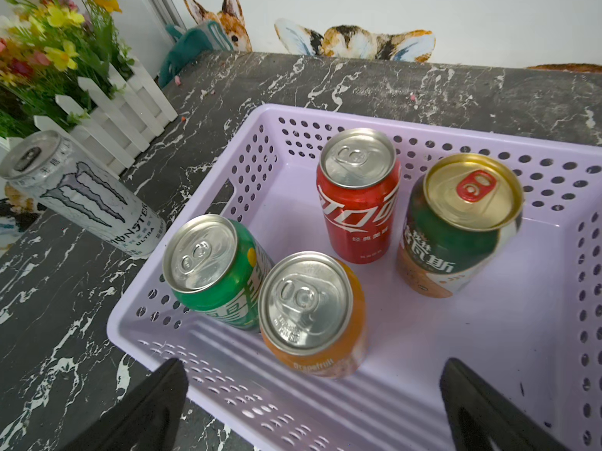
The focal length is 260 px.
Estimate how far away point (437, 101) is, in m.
0.37
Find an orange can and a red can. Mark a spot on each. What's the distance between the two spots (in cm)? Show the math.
Orange can: pixel (311, 297), depth ≈ 14.6 cm
Red can: pixel (360, 165), depth ≈ 18.7 cm
Gap in the image plane ≈ 8.5 cm
Depth gap = 18.7 - 14.6 = 4.1 cm
Distance = √(gap in the image plane² + depth gap²) = √(8.5² + 4.1²) = 9.4 cm
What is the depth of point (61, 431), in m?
0.25
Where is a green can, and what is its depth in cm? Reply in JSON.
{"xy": [218, 265], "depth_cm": 17.0}
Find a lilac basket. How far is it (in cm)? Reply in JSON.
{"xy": [585, 280], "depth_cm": 19.9}
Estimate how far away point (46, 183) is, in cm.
22.6
